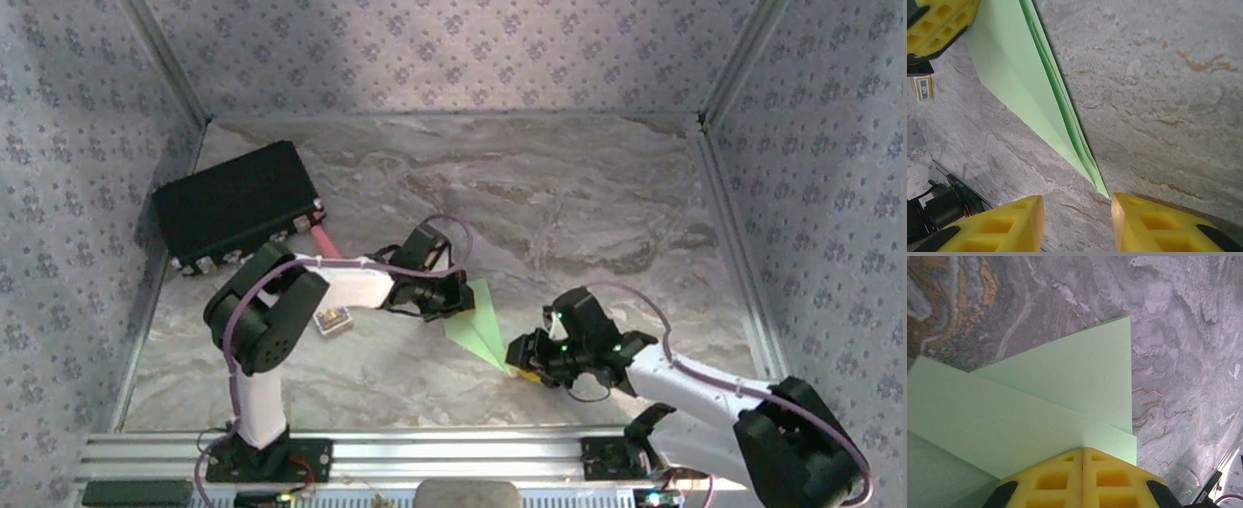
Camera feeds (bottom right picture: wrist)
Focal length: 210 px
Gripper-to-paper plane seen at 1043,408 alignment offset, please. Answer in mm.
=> Just 13 millimeters left and 34 millimeters up.
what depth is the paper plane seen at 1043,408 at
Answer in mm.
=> It's roughly 70 millimeters from the lens.
